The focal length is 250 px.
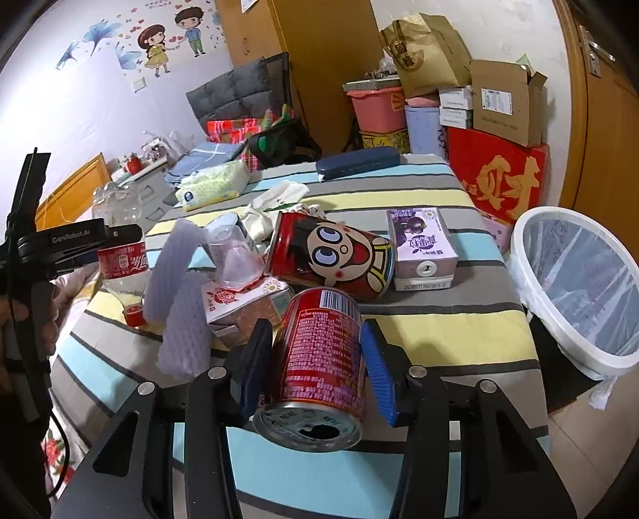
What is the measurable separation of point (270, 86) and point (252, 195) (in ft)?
1.89

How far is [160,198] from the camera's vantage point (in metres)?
1.04

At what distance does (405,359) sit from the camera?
0.267 feet

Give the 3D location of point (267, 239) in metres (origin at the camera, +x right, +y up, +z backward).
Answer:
(-0.053, 0.029, -0.278)

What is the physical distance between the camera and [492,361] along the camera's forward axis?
12.2 cm

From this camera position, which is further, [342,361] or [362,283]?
[362,283]

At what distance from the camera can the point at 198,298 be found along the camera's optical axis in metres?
0.20

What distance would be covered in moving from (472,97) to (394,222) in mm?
796

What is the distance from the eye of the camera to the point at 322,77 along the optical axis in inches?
32.32

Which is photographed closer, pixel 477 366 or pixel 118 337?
pixel 477 366

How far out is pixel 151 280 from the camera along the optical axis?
197 millimetres

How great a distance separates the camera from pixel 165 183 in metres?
1.01

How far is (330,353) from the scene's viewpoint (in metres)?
0.09

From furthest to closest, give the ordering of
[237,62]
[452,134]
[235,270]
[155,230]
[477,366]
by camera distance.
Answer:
[237,62] > [452,134] > [155,230] > [235,270] > [477,366]

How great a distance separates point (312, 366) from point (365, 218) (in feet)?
0.72

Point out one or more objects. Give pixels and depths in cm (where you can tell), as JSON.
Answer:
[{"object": "striped table", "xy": [439, 331], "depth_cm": 15.3}, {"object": "cartoon-face can", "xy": [332, 256], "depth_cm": 15.3}, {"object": "white bin", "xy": [575, 288]}, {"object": "purple drink carton", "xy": [421, 248], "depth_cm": 16.9}, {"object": "red drink can", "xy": [320, 359], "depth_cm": 9.1}, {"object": "small red-and-white box", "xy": [244, 304], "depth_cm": 17.2}]

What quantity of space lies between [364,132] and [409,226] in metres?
0.98

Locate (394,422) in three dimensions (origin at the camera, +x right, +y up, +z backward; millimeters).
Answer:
(25, -48, -61)
